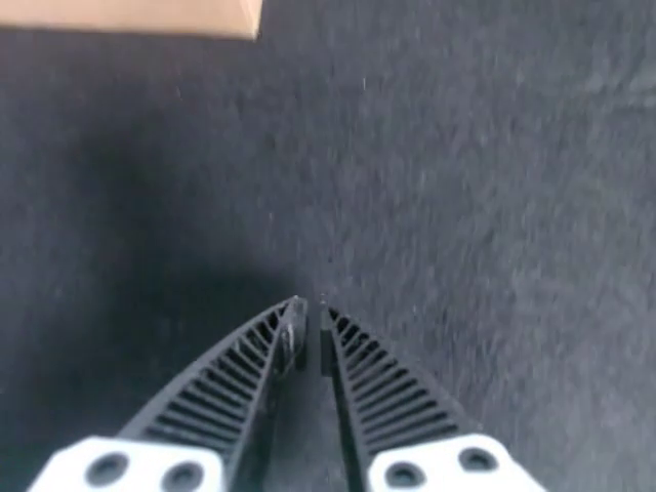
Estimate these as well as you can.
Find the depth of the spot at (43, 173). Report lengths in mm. approx. 194 millimeters
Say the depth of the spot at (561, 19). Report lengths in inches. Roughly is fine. approx. 8 inches
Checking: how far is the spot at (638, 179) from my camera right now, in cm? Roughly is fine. approx. 18 centimeters
